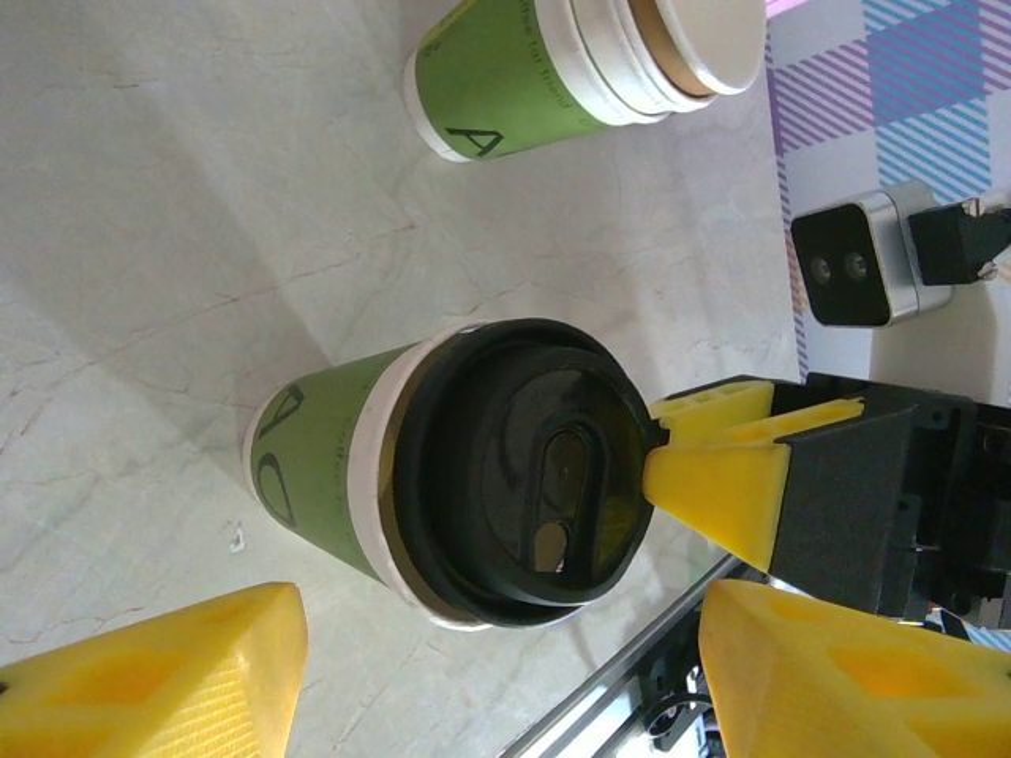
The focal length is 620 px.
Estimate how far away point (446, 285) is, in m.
0.312
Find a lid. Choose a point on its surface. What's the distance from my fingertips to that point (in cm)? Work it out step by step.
Where the fingertips would meet: at (501, 615), depth ≈ 9.3 cm
Lid: at (528, 433), depth ≈ 16.2 cm
Forward = object depth - fingertip depth = 16.2 - 9.3 = 6.9 cm
Right of the fingertips ≈ 0.8 cm
Down from the fingertips ≈ -2.1 cm
Distance = sqrt(forward^2 + right^2 + down^2) = sqrt(6.9^2 + 0.8^2 + (-2.1)^2) = 7.3 cm
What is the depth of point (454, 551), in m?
0.155
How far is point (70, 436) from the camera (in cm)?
19.9
